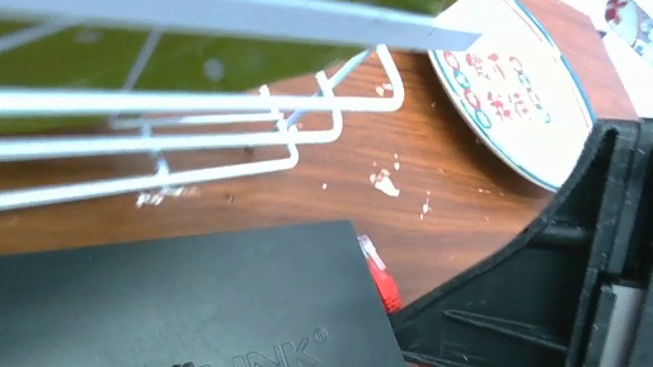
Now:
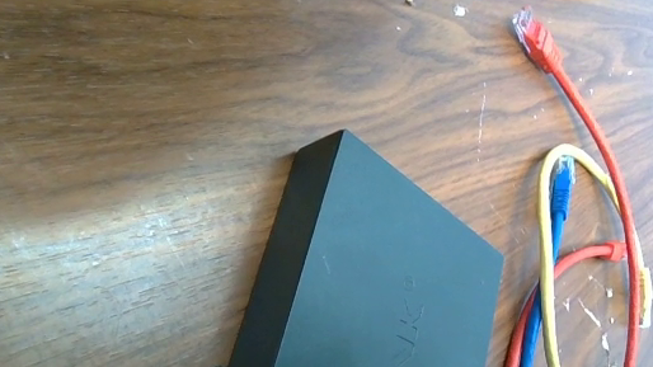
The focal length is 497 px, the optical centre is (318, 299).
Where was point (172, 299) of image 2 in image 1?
out of view
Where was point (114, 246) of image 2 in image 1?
out of view
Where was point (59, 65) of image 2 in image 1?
out of view
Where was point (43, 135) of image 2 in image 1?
out of view
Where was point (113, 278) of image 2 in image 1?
out of view
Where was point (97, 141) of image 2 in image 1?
out of view
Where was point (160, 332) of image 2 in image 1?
out of view
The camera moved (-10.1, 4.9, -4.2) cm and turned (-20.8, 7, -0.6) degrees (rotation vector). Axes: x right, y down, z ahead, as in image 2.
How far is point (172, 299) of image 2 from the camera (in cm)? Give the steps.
In image 1: out of view, so can't triangulate
Depth by eye ≈ 14.6 cm
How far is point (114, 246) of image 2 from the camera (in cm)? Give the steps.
In image 1: out of view, so can't triangulate
Depth by eye ≈ 13.6 cm
